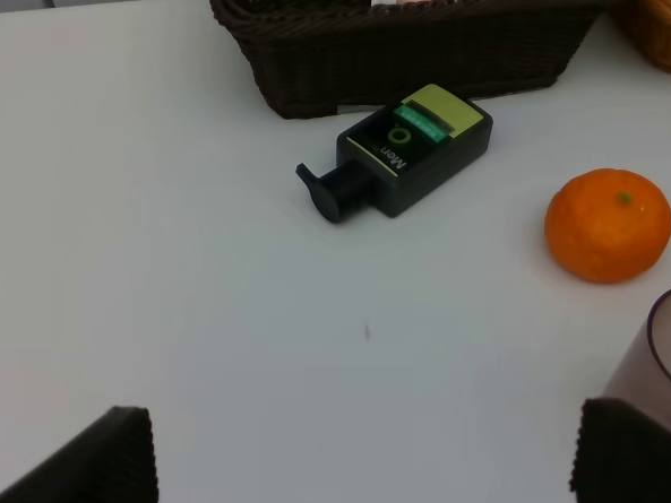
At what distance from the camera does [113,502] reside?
0.103m

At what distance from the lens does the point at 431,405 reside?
0.384m

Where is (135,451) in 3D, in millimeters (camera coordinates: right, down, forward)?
(-32, 32, 112)

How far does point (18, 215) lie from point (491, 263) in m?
0.321

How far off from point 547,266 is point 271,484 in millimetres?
221

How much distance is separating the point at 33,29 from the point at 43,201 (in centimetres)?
21.3

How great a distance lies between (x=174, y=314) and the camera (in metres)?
0.426

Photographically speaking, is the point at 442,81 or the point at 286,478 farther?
the point at 442,81

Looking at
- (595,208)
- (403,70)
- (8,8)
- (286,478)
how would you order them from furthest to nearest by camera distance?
(8,8)
(403,70)
(595,208)
(286,478)

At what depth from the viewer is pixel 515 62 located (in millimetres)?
515

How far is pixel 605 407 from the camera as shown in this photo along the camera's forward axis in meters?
0.112

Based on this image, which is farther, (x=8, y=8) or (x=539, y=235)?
(x=8, y=8)

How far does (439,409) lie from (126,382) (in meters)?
0.179

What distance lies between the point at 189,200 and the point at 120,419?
386mm

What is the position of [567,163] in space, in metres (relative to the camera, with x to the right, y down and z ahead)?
(0.170, -0.064, 0.502)

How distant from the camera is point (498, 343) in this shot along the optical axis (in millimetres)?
409

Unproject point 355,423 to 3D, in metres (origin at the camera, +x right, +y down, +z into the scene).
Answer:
(0.011, 0.095, 0.378)

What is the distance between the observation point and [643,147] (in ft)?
1.674

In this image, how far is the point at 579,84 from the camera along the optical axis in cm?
55.5

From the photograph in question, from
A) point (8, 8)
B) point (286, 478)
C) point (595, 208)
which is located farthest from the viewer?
point (8, 8)

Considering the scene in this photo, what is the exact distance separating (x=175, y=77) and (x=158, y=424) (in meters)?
0.309

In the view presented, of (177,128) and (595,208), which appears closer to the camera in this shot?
(595,208)

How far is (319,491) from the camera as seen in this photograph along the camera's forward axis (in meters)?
0.355
